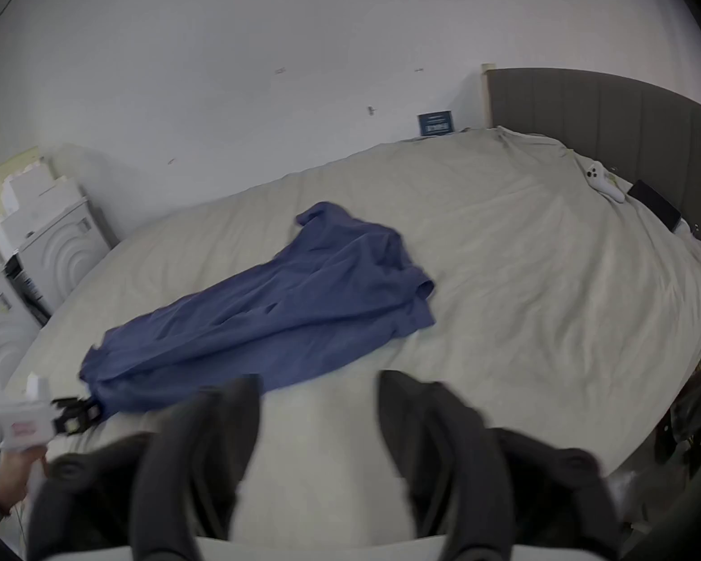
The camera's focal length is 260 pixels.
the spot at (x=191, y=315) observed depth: 15.1 inches
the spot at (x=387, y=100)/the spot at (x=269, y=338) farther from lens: the spot at (x=387, y=100)
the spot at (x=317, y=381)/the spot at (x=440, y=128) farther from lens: the spot at (x=440, y=128)
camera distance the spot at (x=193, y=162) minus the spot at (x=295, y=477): 31.0 inches
